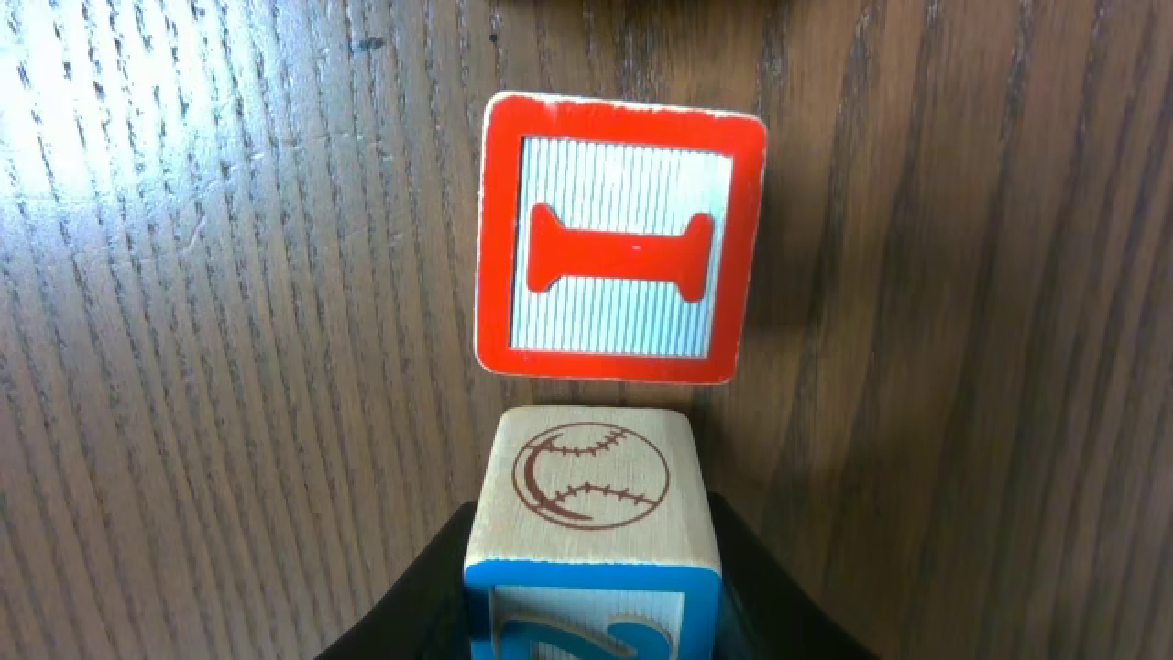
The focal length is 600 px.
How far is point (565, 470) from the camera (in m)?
0.082
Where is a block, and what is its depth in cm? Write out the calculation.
Location: (592, 560)
Edge pixels: (471, 533), (713, 533)
Size in the image = 713 − 471 = 242 px
Real size ≈ 3.0 cm
Depth = focal length × real size / size in the image = 600 × 3.0 / 242 = 7.4 cm
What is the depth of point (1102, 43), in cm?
9.5
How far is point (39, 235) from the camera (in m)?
0.088
